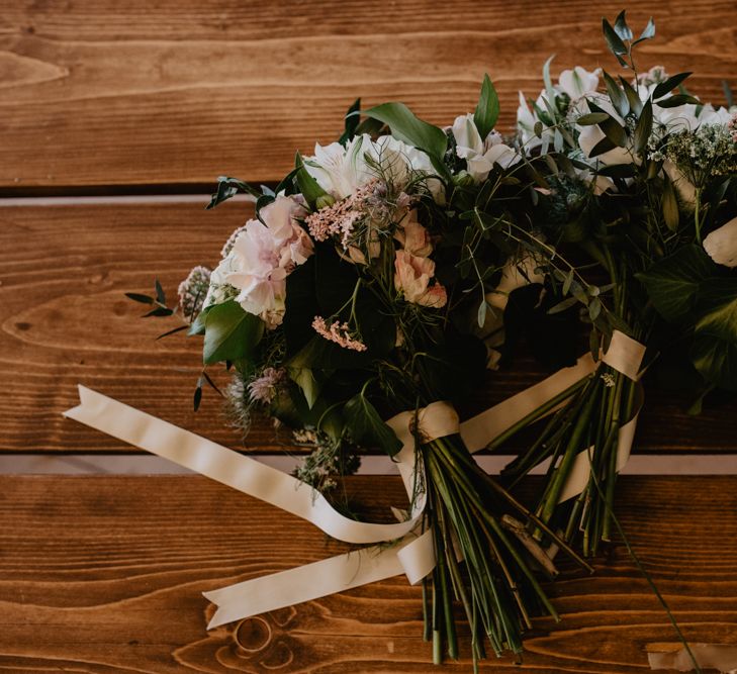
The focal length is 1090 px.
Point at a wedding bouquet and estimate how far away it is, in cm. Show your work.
Pixel: (386, 337)
Edges: (354, 106), (475, 660)
Apparent span = √((475 - 354)² + (660 - 106)²) = 567 px
Physical span ≈ 38.8 cm
Distance = focal length × physical span / apparent span = 1090 × 38.8 / 567 = 74.6 cm
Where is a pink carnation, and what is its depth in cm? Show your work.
Pixel: (266, 259)
Edges: (248, 311), (288, 197)
Apparent span = √((288 - 248)² + (311 - 197)²) = 121 px
Physical span ≈ 7.9 cm
Distance = focal length × physical span / apparent span = 1090 × 7.9 / 121 = 71.2 cm
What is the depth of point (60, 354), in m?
0.906
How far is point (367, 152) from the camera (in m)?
0.714
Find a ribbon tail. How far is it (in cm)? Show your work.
Pixel: (321, 580)
Edges: (212, 616), (433, 552)
Apparent span = √((433 - 212)² + (616 - 552)²) = 230 px
Physical span ≈ 17.4 cm
Distance = focal length × physical span / apparent span = 1090 × 17.4 / 230 = 82.5 cm
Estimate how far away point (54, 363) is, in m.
0.905
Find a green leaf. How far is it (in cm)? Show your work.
Pixel: (410, 128)
Edges: (373, 107), (445, 150)
Apparent span = √((445 - 373)² + (150 - 107)²) = 84 px
Physical span ≈ 5.5 cm
Distance = focal length × physical span / apparent span = 1090 × 5.5 / 84 = 71.4 cm
